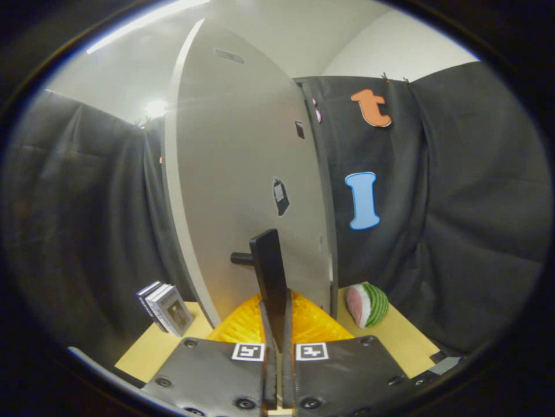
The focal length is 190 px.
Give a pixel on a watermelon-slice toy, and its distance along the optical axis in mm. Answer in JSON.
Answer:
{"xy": [367, 304], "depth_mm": 565}

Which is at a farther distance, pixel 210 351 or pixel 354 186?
pixel 354 186

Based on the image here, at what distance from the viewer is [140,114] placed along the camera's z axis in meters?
0.88

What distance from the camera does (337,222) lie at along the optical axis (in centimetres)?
88.0

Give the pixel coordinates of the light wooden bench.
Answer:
(399, 341)

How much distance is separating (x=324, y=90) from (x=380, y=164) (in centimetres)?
52.1

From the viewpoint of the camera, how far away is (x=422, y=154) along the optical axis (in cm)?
75.3

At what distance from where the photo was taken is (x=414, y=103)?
680 mm

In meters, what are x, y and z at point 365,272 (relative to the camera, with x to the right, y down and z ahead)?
(0.482, 0.400, 0.910)

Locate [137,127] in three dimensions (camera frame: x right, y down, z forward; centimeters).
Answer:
(-91.9, -62.0, 88.0)

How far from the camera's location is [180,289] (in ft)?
3.30

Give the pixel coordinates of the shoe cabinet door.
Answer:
(237, 191)

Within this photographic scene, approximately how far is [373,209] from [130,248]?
1.31 metres

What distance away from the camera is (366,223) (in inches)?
33.93

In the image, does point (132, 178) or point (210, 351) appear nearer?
point (210, 351)

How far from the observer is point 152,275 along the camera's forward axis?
896 mm

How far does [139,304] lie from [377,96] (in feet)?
5.95

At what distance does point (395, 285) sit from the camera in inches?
36.26

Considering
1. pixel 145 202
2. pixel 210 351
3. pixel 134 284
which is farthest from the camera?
pixel 145 202

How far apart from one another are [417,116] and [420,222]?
67.9 cm
